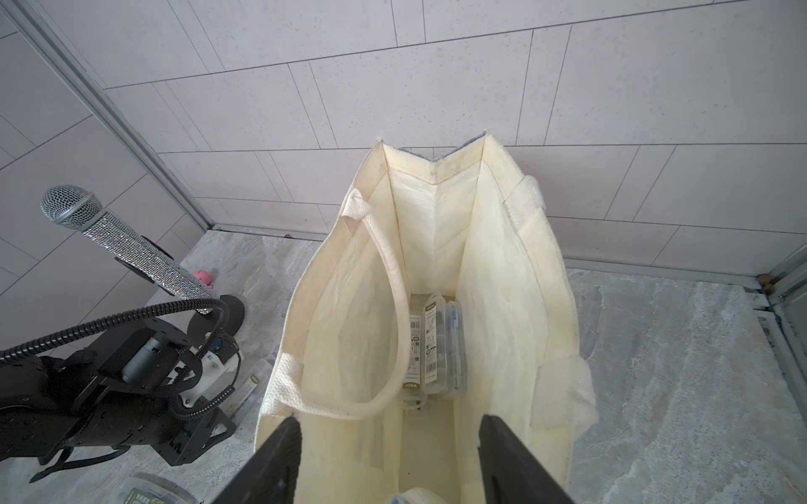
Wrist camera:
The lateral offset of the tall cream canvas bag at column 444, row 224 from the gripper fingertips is 6.2 cm to the right.
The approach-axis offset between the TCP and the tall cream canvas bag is 27.6 cm.
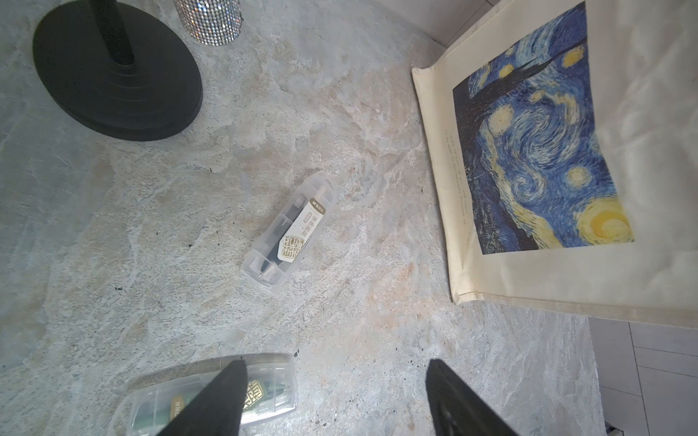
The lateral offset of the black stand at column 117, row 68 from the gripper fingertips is 18.3 cm to the left.
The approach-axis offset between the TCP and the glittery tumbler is 12.3 cm.
